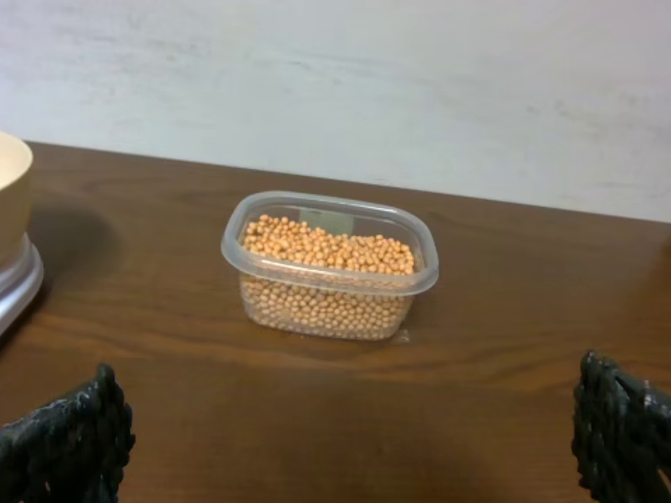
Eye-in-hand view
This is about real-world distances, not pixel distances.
pixel 654,165 / pixel 278,236 distance: 55.2 cm
range offset pixel 654,165 behind pixel 256,370: 29.4 cm
distance from pixel 522,470 to pixel 197,403: 20.5 cm
